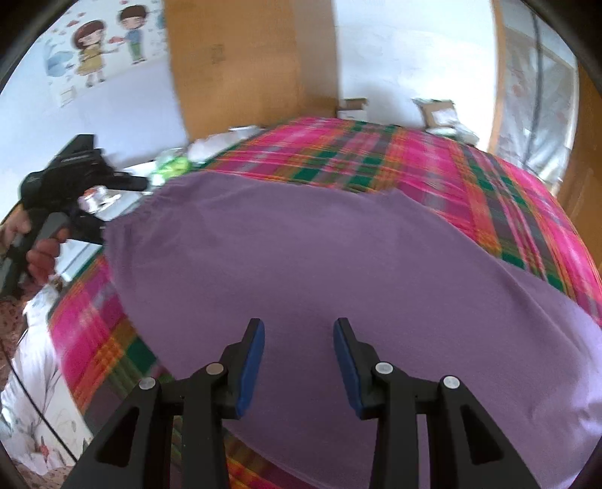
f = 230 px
### Does the surface at (376, 164) or the surface at (251, 156) sit farther from the camera?
The surface at (251, 156)

### does the camera sit more than 10 centimetres from the surface at (355, 326)
Yes or no?
Yes

### What distance is the surface at (323, 397) from the camera at?
10.6 centimetres

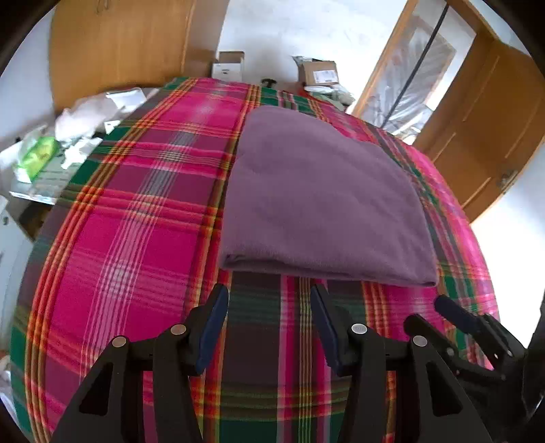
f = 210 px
### Does the surface at (284, 246) or the surface at (149, 140) sit farther from the camera?
The surface at (149, 140)

### does the camera sit more than 10 centimetres from the surface at (213, 220)
Yes or no?
Yes

### What distance is the surface at (151, 217) from the camera at?
16.5 centimetres

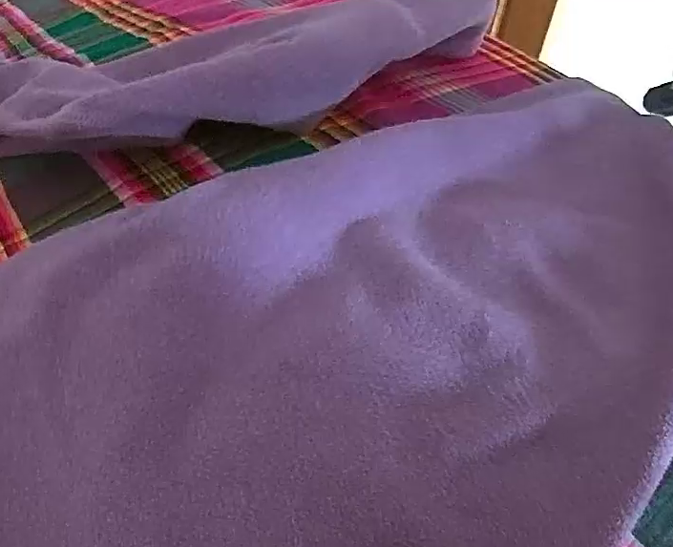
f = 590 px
### Does the surface at (185, 469) or the surface at (438, 323) sit farther from the camera?
The surface at (438, 323)

### does the camera sit more than 20 centimetres from the surface at (663, 391)
Yes or no?
No

### What distance is the surface at (124, 437) from the camera at?
13.9 centimetres

